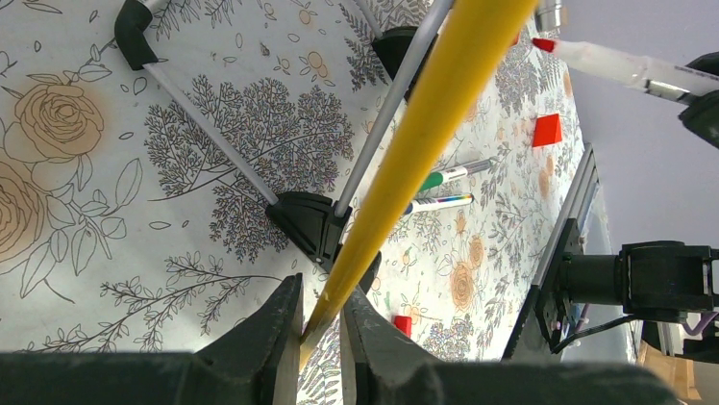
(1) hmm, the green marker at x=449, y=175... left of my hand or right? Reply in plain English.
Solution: I'm going with right.
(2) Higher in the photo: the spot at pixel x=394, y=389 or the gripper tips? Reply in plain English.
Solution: In the photo, the gripper tips appear higher than the spot at pixel x=394, y=389.
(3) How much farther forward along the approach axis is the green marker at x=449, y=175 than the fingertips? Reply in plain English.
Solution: Estimated 16.8 centimeters.
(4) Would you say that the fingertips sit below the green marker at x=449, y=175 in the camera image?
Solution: Yes.
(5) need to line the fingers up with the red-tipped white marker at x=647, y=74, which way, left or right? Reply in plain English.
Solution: Easy: right.
